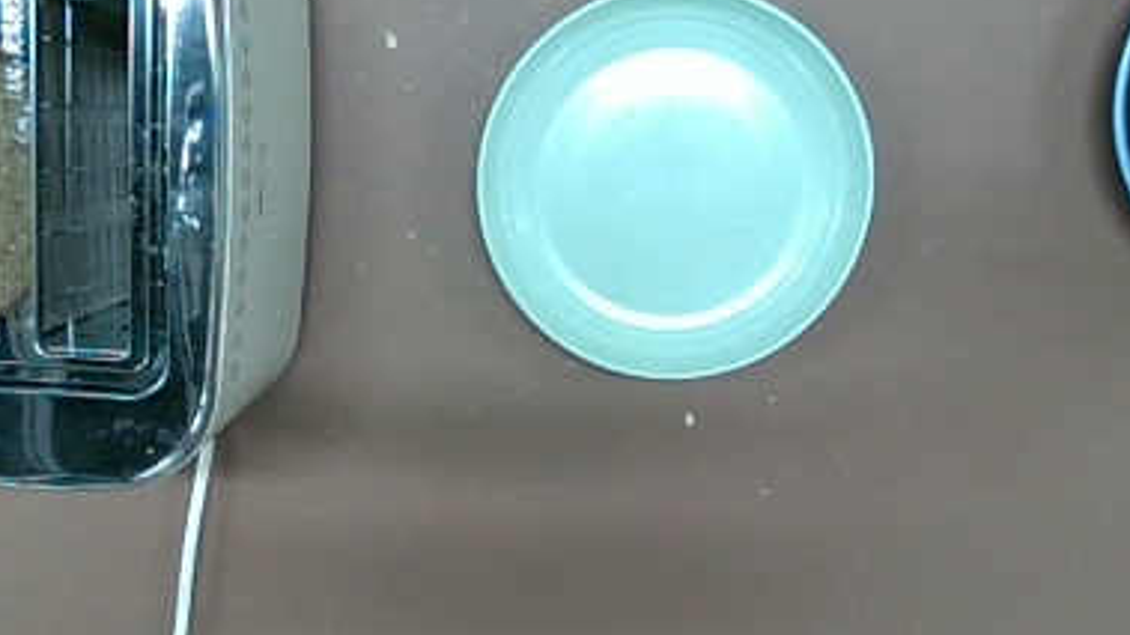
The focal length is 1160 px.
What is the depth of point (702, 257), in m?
0.603
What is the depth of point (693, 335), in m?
0.604
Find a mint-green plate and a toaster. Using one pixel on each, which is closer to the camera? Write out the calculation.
Mint-green plate: at (675, 153), depth ≈ 59.5 cm
Toaster: at (138, 4), depth ≈ 41.8 cm
Depths: 41.8 < 59.5
Answer: toaster
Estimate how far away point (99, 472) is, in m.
0.450
